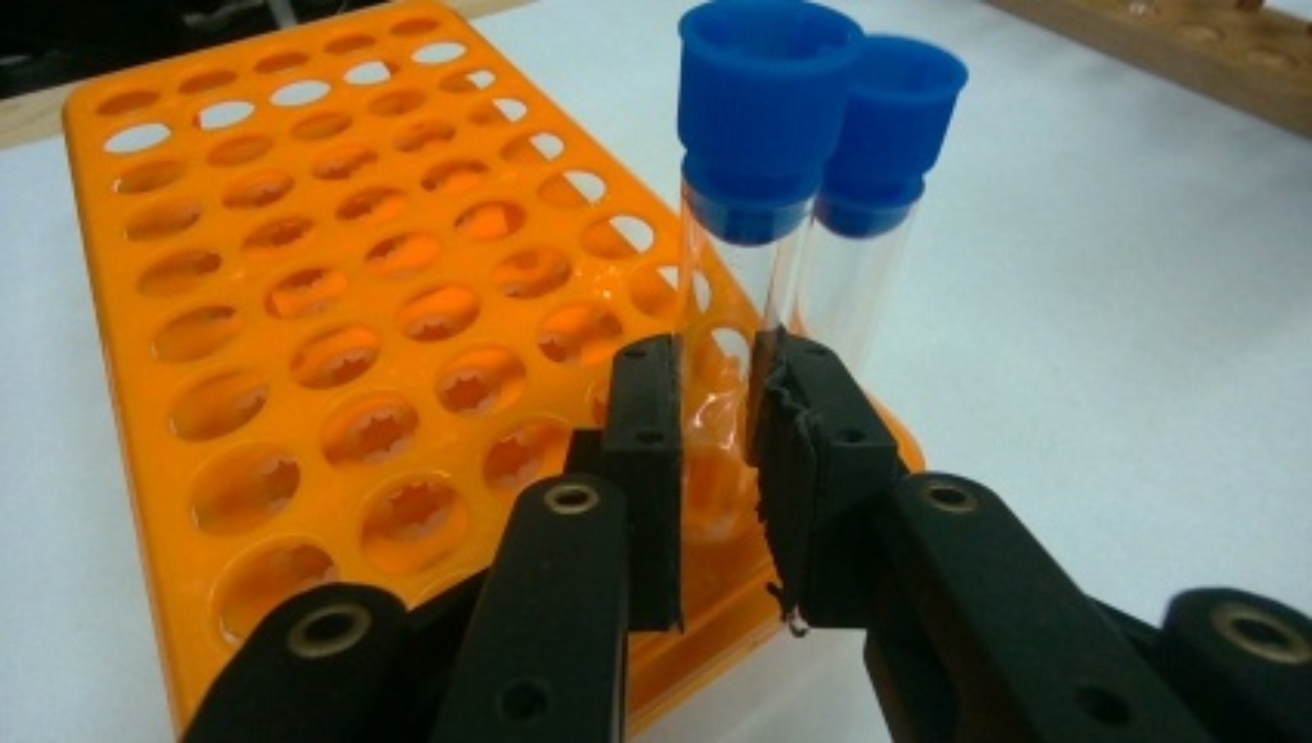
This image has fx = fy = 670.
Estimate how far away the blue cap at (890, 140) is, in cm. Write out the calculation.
Real size ≈ 2.1 cm
Edge pixels: (861, 237), (921, 41)
Size in pixels = √((921 − 861)² + (237 − 41)²) = 205 px
Distance from the camera = focal length × real size / size in pixels = 670 × 2.1 / 205 = 6.9 cm
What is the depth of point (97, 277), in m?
0.152
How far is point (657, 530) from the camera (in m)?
0.080
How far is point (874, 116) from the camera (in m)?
0.067
